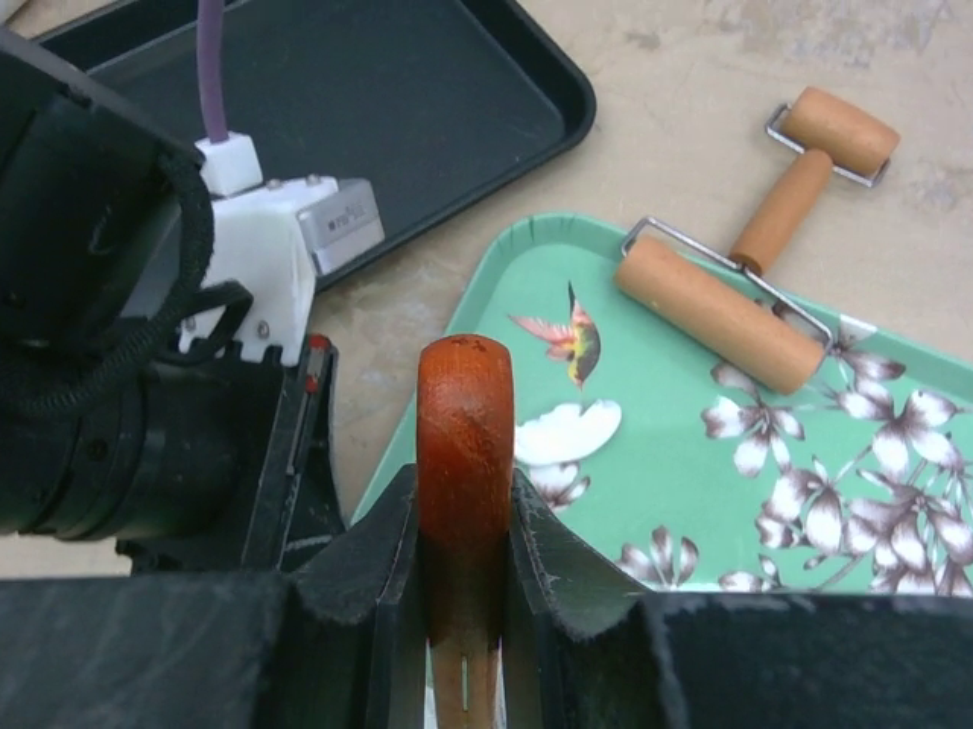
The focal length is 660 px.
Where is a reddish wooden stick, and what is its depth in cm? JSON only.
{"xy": [465, 365], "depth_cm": 10.1}
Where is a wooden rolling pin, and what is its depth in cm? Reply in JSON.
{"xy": [841, 135], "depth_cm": 37.1}
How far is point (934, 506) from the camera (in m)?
0.320
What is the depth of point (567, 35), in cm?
42.4
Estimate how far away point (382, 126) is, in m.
0.395
